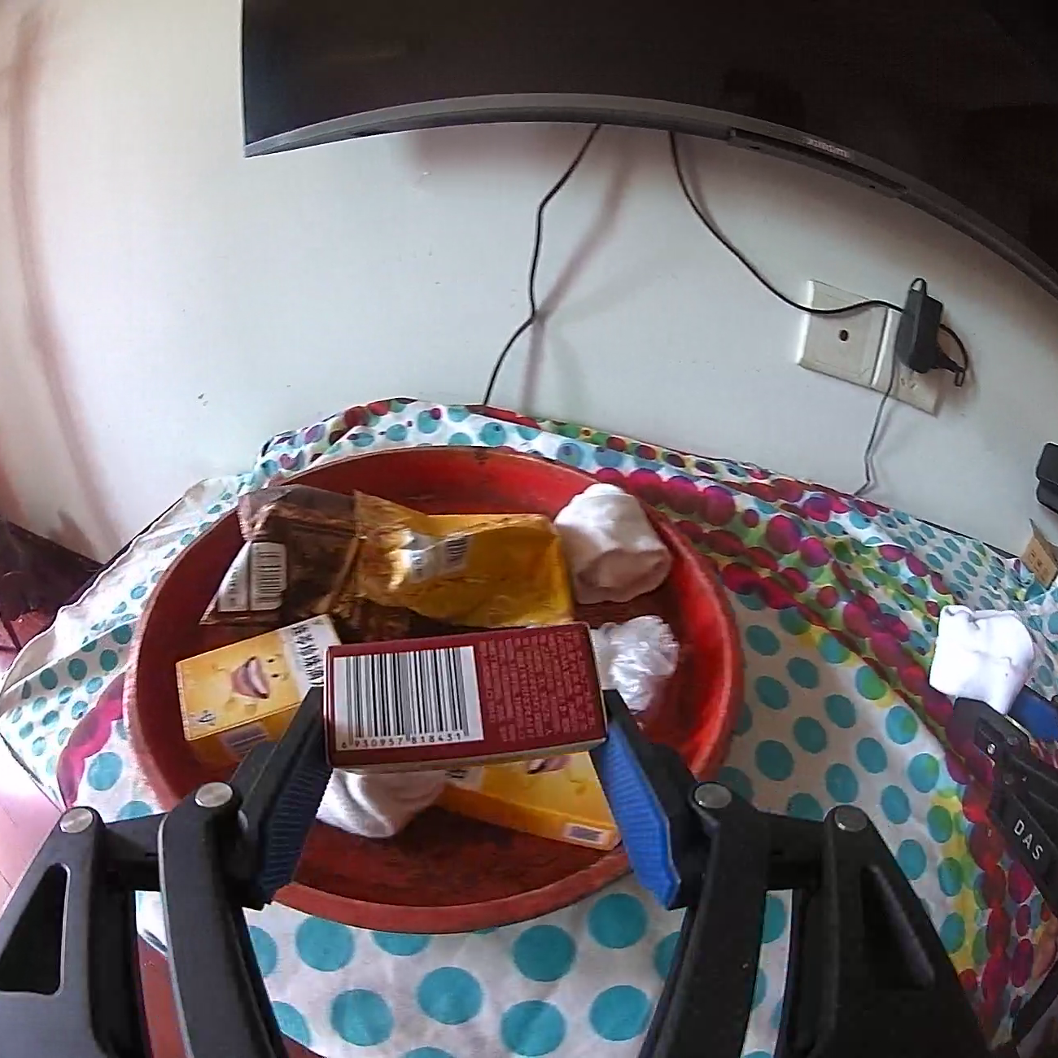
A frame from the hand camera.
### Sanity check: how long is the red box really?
58 millimeters

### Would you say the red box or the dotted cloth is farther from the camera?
The dotted cloth

